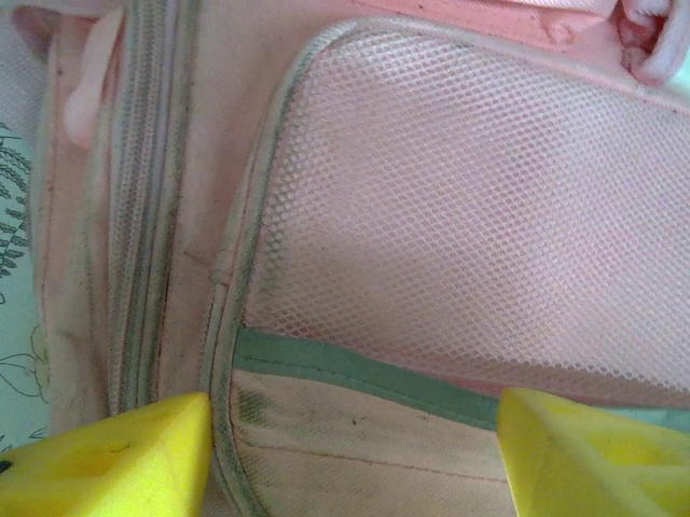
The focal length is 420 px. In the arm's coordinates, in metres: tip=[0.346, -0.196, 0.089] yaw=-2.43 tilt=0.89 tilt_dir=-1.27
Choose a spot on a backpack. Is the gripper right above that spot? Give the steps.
Backpack: at (346, 218)
Going straight down, the gripper lands at: (347, 412)
Gap right in the image ≈ -0.007 m
Gap up in the image ≈ 0.042 m
Image right, in the arm's axes = (cos(yaw), sin(yaw)) = (cos(-2.43), sin(-2.43)) = (-0.757, -0.653)
Image up, in the arm's axes = (-sin(yaw), cos(yaw)) = (0.653, -0.757)
Move = gap right × image right + gap up × image up = -0.007 × (-0.757, -0.653) + 0.042 × (0.653, -0.757) = (0.033, -0.027) m
Goal = tip + move = (0.346, -0.196) + (0.033, -0.027) = (0.379, -0.223) m
Length of the move = √(0.033² + (-0.027)²) = 0.043 m
Lined up (within 0.02 m)? 0.043 ≥ 0.02, so no
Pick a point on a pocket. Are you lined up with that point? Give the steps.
Pocket: at (460, 214)
Going straight down, the gripper lands at: (347, 412)
Gap right in the image ≈ 0.019 m
Gap up in the image ≈ 0.045 m
Image right, in the arm's axes = (cos(yaw), sin(yaw)) = (cos(-2.43), sin(-2.43)) = (-0.757, -0.653)
Image up, in the arm's axes = (-sin(yaw), cos(yaw)) = (0.653, -0.757)
Move = gap right × image right + gap up × image up = 0.019 × (-0.757, -0.653) + 0.045 × (0.653, -0.757) = (0.015, -0.046) m
Goal = tip + move = (0.346, -0.196) + (0.015, -0.046) = (0.361, -0.242) m
Length of the move = √(0.015² + (-0.046)²) = 0.048 m
Lined up (within 0.02 m)? 0.048 ≥ 0.02, so no
